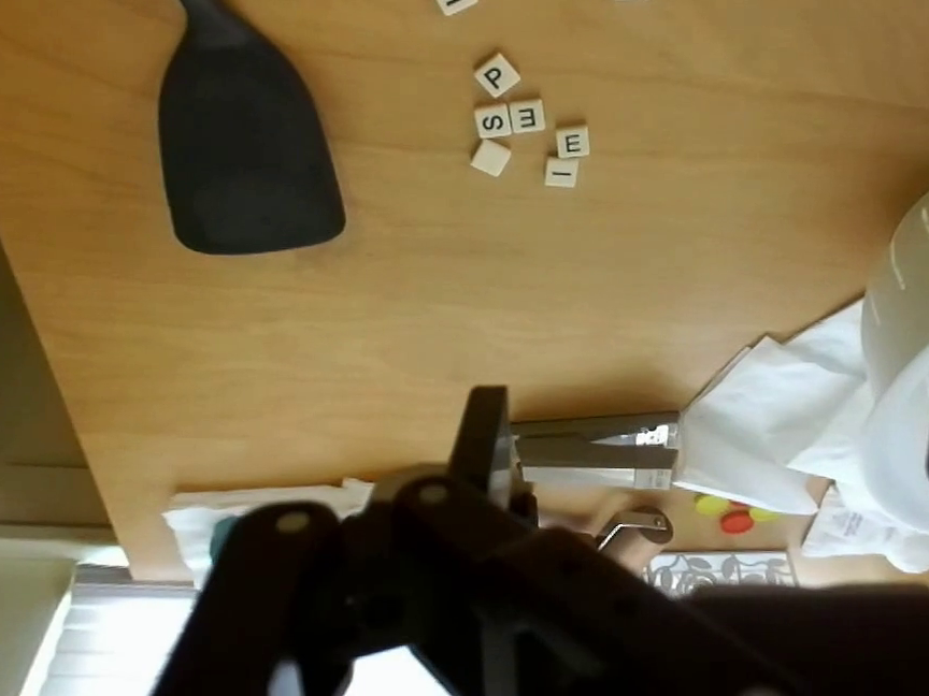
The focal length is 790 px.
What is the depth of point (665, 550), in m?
0.805
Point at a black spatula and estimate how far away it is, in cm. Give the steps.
Location: (249, 153)
Edge pixels: (159, 96), (297, 72)
Size in pixels = sqrt((297 - 159)**2 + (96 - 72)**2) = 140 px
True size ~ 7.2 cm
Depth = focal length * true size / size in pixels = 790 * 7.2 / 140 = 40.6 cm
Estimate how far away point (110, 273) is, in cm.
50.9
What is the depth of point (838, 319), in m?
0.589
